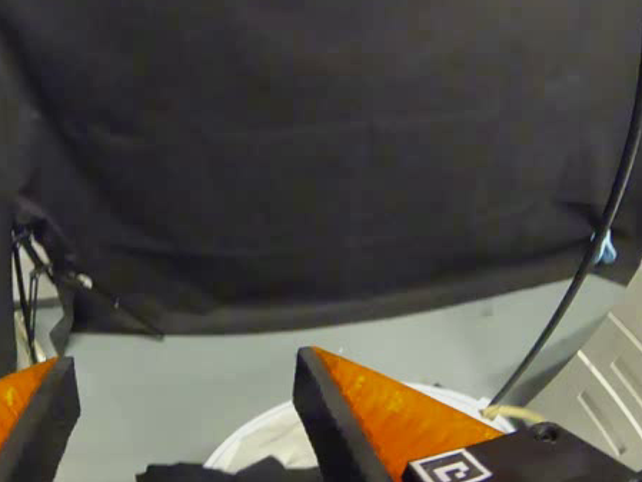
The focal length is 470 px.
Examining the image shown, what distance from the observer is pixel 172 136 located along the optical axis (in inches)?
30.67

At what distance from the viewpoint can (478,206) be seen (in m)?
1.043

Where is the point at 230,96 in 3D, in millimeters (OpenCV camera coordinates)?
(-152, -287, 754)

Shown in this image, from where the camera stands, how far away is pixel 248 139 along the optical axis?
0.821 meters

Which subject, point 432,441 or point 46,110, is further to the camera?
point 46,110

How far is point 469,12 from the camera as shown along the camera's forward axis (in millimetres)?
727

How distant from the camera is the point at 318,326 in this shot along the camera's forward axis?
1168 mm

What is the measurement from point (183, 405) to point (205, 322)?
256 mm

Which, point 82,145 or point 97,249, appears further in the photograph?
point 97,249

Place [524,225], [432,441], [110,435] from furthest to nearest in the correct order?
[524,225] → [110,435] → [432,441]

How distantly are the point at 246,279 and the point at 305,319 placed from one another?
210mm

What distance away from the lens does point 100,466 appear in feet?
2.526

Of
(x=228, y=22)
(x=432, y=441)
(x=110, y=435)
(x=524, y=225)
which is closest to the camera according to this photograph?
(x=432, y=441)

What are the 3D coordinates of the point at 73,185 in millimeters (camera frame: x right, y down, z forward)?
(-486, -117, 803)

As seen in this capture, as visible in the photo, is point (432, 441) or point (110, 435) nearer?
point (432, 441)

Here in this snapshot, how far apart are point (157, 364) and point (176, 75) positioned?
0.739m

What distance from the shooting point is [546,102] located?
848 mm

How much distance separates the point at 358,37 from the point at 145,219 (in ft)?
1.915

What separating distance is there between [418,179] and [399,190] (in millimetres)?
49

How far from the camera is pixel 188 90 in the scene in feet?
2.386

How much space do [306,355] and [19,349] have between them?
90.8cm

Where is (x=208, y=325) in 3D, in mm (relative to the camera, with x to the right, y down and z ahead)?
(-268, 243, 1102)

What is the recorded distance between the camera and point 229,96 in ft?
2.472
